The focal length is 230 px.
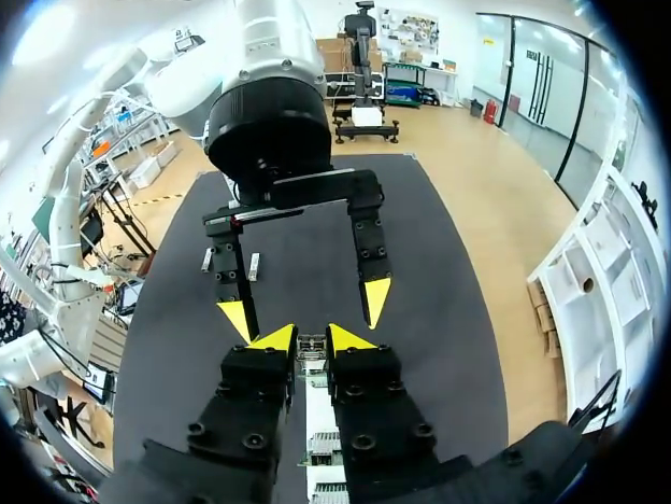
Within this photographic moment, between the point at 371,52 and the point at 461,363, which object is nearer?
the point at 461,363

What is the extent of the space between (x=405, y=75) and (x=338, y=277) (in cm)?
406.2

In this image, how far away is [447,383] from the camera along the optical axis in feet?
0.85

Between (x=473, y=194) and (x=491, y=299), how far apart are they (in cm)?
99.5

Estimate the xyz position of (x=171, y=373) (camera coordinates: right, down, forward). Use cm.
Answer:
(-26.7, 20.7, 26.4)

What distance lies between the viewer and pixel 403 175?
1.807ft

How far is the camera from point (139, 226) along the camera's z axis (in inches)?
64.29

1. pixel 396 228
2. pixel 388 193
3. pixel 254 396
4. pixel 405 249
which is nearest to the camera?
pixel 254 396

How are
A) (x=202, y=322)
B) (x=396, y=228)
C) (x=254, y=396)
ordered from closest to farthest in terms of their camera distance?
(x=254, y=396), (x=202, y=322), (x=396, y=228)

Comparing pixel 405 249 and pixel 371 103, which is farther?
pixel 371 103

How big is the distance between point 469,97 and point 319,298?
204.56 inches

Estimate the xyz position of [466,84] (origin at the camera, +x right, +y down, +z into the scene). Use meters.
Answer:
(2.721, -3.296, 3.053)

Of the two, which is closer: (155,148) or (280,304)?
(280,304)

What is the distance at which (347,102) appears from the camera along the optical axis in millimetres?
2844

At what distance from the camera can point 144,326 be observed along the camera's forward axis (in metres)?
0.31

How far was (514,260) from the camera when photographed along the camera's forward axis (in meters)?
1.24

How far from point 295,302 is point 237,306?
20.5cm

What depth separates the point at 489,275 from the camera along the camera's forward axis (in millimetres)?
1189

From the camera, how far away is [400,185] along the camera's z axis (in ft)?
1.72

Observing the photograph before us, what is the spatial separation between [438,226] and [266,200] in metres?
0.39

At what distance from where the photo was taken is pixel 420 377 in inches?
10.68

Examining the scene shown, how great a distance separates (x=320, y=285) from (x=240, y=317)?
223mm

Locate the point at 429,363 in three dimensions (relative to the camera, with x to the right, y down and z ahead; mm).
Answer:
(139, 162, 282)
